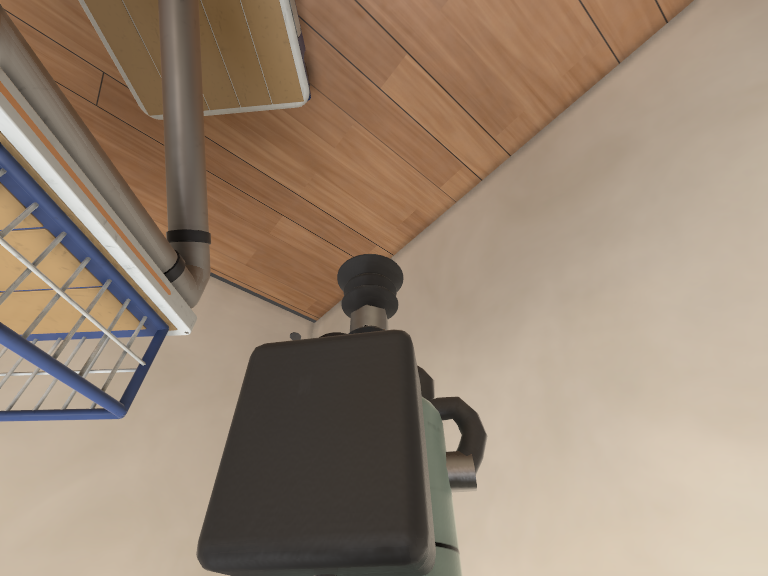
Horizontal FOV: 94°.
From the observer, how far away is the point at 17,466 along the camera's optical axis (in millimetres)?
1069

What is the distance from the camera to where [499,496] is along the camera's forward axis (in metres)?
0.783

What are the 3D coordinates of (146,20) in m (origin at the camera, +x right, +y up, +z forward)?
(-0.599, 0.674, 0.906)

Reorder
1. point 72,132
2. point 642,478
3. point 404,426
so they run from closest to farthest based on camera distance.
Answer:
1. point 404,426
2. point 72,132
3. point 642,478

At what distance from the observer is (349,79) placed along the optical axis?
3.700ft

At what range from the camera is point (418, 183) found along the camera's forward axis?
1.399m

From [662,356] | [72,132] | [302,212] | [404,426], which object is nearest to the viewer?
[404,426]

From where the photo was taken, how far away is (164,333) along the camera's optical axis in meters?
0.450

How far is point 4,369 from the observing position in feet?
3.796

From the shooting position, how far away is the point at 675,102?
874mm

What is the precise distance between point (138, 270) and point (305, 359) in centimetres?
41.0

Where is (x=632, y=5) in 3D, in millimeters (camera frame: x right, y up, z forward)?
(676, 769, 978)

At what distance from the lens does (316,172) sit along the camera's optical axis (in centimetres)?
137.1

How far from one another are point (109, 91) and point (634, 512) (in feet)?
5.730

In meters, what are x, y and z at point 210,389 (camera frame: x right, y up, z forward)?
(-0.741, -0.434, 1.536)

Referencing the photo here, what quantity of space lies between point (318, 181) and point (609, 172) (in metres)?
0.968

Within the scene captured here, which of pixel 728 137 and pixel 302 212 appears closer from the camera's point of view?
pixel 728 137

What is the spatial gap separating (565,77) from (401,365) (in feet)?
4.473

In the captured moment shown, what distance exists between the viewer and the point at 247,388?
6.3cm

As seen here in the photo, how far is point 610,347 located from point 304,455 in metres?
0.841

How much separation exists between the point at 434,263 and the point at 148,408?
121.5 centimetres

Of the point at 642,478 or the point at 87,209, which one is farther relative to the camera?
the point at 642,478

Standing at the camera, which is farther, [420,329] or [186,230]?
[420,329]
